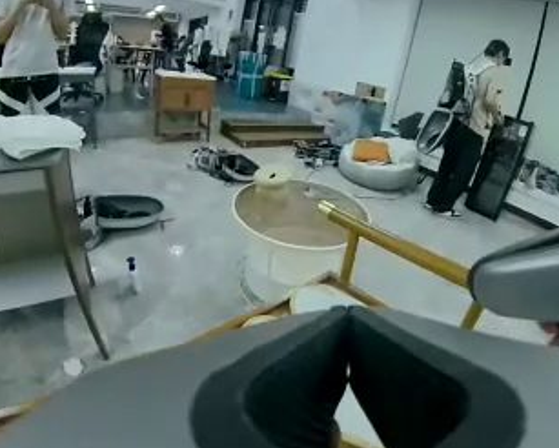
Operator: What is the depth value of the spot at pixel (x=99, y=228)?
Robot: 1.46 metres
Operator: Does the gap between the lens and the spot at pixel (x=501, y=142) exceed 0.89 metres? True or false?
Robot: true
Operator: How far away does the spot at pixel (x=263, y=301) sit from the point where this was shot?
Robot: 1.23 metres
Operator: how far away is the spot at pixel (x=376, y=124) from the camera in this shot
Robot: 3.34 metres
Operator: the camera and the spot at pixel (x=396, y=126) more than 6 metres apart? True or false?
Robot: false
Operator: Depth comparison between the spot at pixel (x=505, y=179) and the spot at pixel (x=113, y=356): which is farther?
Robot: the spot at pixel (x=505, y=179)
